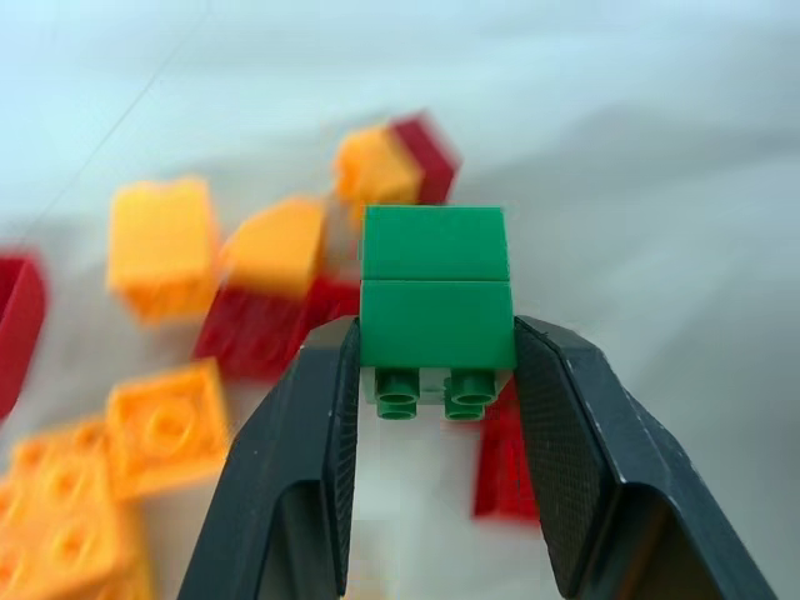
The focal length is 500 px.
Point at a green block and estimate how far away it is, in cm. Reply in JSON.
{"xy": [413, 243], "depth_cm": 10.3}
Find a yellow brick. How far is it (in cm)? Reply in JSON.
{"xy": [168, 419], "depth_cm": 13.6}
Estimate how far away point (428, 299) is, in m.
0.097
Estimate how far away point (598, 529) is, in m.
0.061
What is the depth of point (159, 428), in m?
0.134
